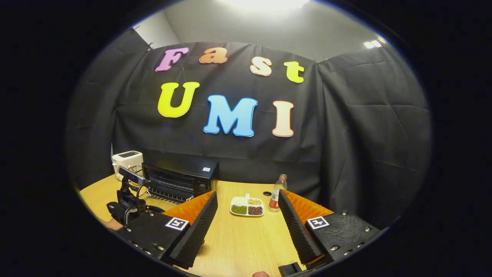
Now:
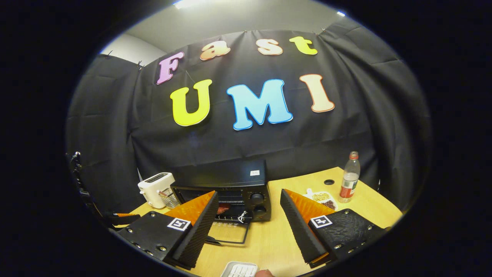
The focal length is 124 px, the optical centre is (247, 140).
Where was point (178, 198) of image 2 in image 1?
[145, 176]
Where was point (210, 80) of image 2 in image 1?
[198, 84]
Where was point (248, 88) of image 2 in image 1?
[226, 100]
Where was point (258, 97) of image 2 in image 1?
[231, 110]
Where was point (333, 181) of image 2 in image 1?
[270, 194]
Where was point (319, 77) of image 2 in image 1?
[291, 105]
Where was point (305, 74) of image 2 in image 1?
[280, 100]
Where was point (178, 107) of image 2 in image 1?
[164, 99]
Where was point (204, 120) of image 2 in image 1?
[182, 116]
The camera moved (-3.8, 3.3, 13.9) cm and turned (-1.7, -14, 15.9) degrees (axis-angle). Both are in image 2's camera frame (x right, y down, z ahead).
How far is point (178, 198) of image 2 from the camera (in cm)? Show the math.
In image 1: (145, 176)
Lens distortion: too large to triangulate
Estimated depth ≈ 34.1 cm
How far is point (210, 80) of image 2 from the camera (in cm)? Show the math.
In image 1: (198, 84)
Lens distortion: too large to triangulate
Estimated depth ≈ 66.5 cm
